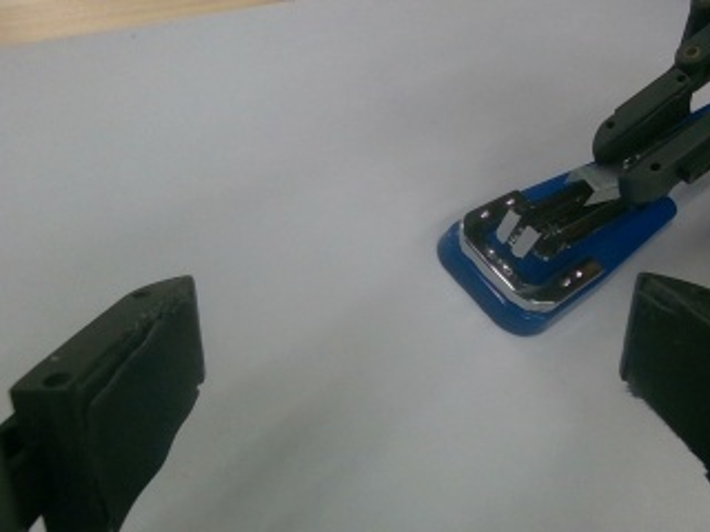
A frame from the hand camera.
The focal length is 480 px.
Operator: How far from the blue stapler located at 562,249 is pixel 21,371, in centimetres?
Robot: 19.2 centimetres.
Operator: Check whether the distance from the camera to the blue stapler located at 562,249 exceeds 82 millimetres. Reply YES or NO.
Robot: YES.
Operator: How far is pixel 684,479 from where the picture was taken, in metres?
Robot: 0.165 metres.
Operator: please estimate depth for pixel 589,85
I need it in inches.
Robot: 12.8 inches.
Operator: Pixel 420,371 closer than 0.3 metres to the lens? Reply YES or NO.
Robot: YES.
